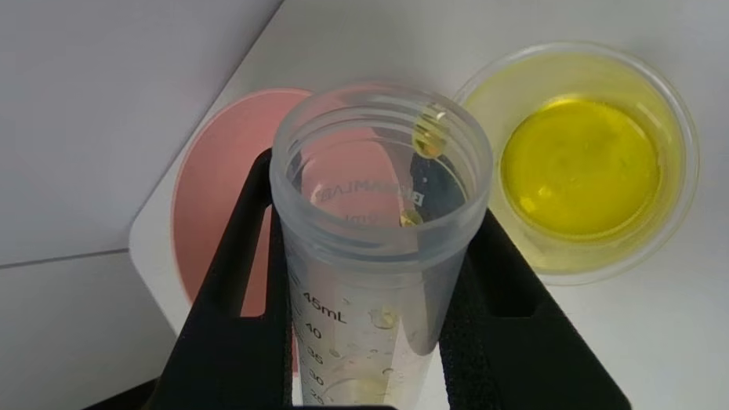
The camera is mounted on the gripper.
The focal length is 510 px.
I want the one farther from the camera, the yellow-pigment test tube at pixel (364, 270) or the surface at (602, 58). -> the surface at (602, 58)
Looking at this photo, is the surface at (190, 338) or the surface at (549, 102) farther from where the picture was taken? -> the surface at (549, 102)
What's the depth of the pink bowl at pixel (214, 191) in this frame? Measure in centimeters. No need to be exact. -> approximately 31 cm
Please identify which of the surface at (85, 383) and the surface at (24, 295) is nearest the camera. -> the surface at (24, 295)
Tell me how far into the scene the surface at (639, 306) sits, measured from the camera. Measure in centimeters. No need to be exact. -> approximately 27 cm
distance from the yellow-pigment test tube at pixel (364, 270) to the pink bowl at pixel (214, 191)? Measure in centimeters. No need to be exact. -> approximately 25 cm
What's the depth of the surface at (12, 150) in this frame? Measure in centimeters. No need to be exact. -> approximately 28 cm
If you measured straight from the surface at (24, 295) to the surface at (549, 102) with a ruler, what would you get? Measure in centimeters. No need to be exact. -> approximately 41 cm
